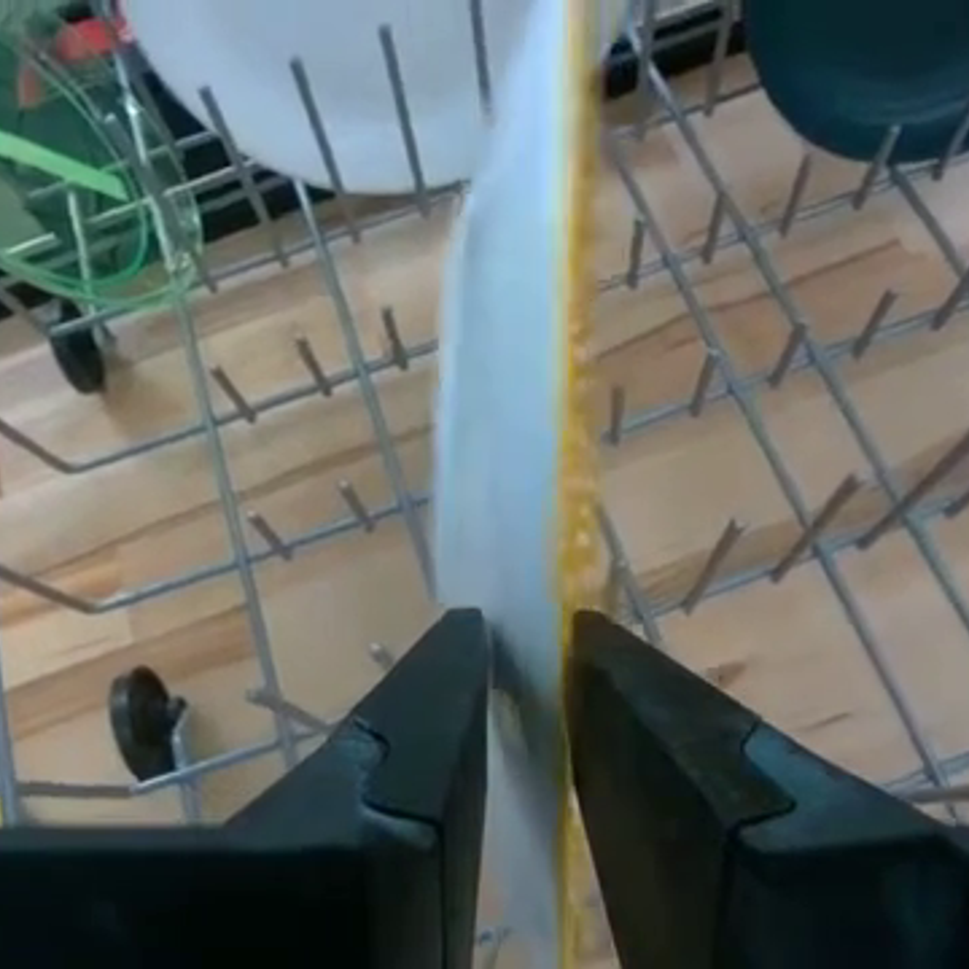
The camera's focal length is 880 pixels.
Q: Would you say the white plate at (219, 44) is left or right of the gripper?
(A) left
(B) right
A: A
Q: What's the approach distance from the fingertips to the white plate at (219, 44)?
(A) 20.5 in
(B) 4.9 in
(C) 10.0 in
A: C
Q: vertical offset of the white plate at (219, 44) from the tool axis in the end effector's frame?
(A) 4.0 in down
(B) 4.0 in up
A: B
